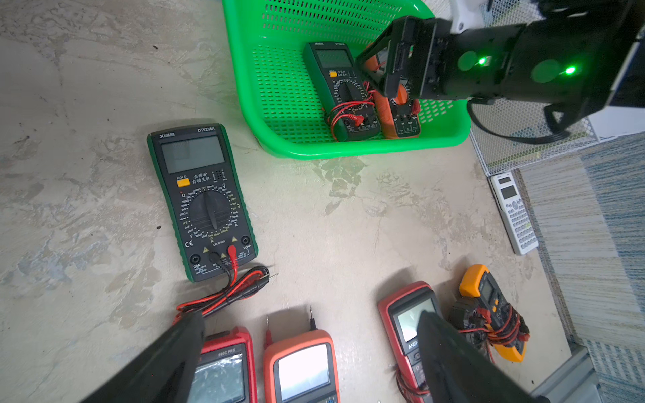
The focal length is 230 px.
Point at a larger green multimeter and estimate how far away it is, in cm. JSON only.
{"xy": [191, 154], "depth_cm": 26.8}
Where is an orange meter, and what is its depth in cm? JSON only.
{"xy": [301, 374], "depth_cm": 24.0}
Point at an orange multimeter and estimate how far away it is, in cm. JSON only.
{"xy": [478, 286], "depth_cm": 37.5}
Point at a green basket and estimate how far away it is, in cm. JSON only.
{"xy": [272, 27], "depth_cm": 34.0}
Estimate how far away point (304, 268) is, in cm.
31.1
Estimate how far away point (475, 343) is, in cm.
33.8
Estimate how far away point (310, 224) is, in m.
0.329
